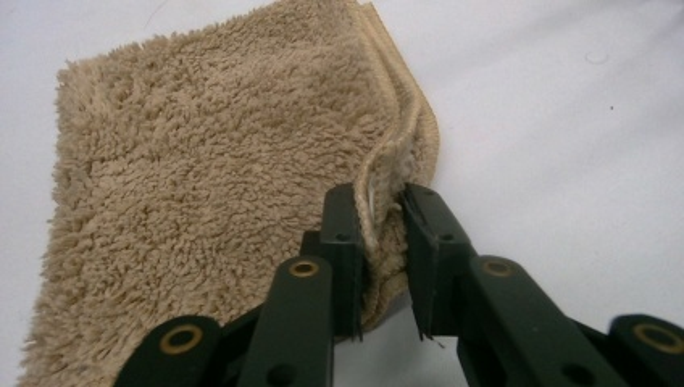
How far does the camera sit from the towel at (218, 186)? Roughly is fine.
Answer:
It's 10 cm away.
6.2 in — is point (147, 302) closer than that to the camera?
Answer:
Yep
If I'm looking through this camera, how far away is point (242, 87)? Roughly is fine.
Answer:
I'd say 13 cm.
